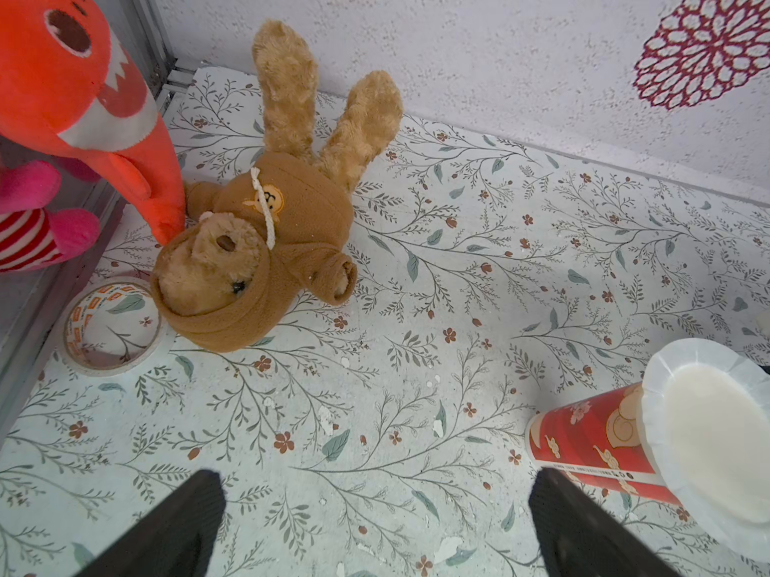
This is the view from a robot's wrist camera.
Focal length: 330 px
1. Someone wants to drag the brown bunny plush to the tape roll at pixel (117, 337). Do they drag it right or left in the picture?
Left
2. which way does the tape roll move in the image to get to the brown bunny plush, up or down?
Up
